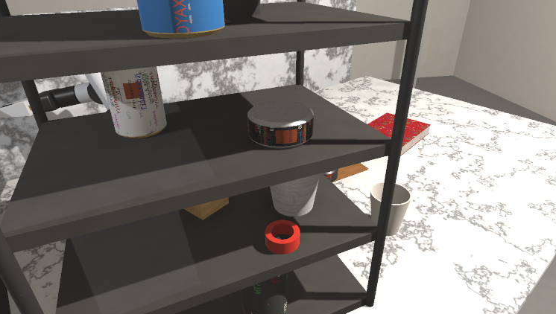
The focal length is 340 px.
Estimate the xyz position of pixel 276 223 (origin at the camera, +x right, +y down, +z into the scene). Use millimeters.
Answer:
(-2, 95, 490)

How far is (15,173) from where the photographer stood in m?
1.03

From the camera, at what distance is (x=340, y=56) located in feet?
5.74

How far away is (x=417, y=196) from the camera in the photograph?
84.5 centimetres

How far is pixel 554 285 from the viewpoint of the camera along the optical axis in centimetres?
144.7

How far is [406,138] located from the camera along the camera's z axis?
104.9cm

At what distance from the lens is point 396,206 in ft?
2.20

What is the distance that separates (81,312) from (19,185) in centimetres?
15.7

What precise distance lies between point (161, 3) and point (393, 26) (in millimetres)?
228

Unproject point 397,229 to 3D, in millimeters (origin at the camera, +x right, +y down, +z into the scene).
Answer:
(252, 152, 720)

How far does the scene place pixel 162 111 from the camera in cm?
45.9

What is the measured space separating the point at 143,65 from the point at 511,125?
1.32m

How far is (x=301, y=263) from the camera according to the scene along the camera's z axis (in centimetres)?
46.2

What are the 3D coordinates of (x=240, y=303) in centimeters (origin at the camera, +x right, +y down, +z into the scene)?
(-6.1, 24.0, 56.7)

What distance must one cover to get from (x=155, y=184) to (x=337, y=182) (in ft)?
2.02

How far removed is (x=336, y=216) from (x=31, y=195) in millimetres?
386

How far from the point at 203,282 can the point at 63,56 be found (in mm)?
295

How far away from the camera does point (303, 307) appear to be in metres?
0.56
